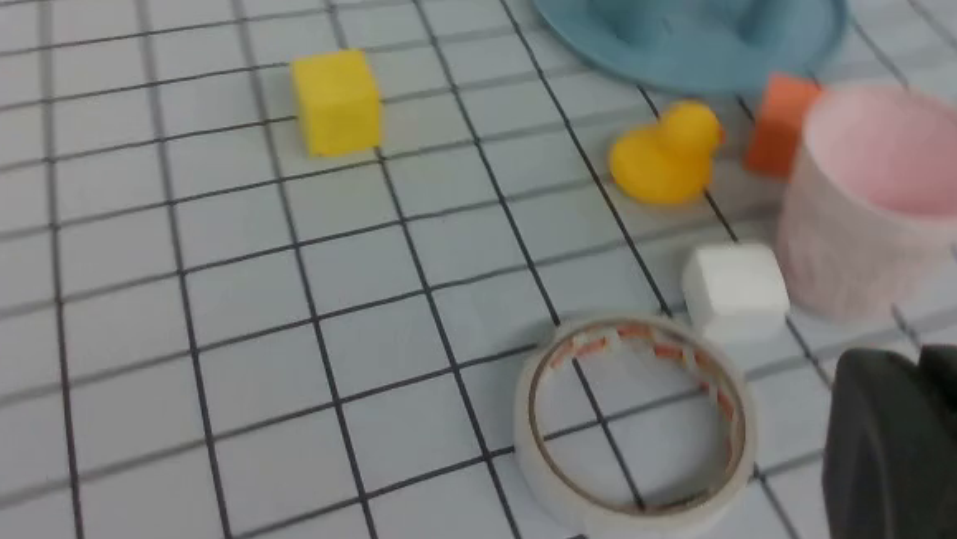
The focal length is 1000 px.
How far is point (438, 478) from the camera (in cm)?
37.9
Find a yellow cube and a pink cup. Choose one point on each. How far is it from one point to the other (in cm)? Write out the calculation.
Yellow cube: pixel (338, 100), depth: about 46.3 cm
Pink cup: pixel (896, 174), depth: about 44.4 cm
Gap in the image plane: about 25.2 cm
Depth gap = 46.3 - 44.4 = 1.9 cm
Straight-line distance = sqrt(gap in the image plane^2 + depth gap^2) = sqrt(25.2^2 + 1.9^2) = 25.3 cm
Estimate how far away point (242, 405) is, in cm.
39.2
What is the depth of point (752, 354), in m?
0.431
